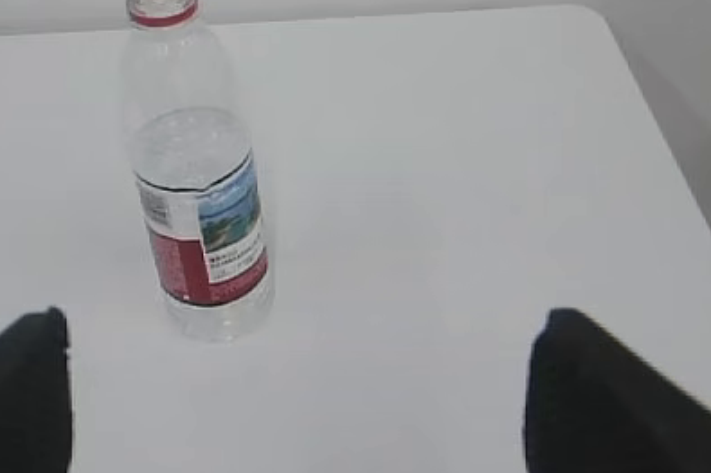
**Question:** How much does the wrist need to advance for the fingertips to be even with the bottle? Tell me briefly.
**Answer:** 27.4 cm from the fingertips.

**Question:** Sideways distance, fingertips to the bottle? Tell me briefly.
**Answer:** Close to 4.1 cm to the left.

